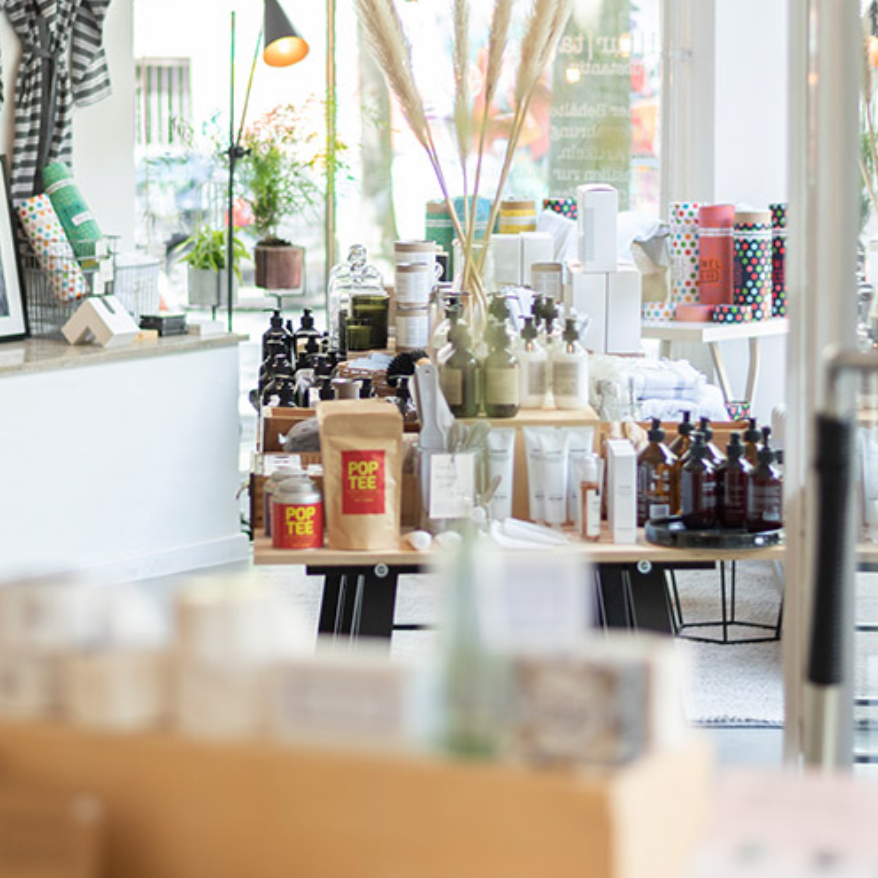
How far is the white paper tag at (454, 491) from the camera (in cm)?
501.6
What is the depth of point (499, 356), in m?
5.266
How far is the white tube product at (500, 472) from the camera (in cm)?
512.1
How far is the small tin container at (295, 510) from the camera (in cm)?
501.2
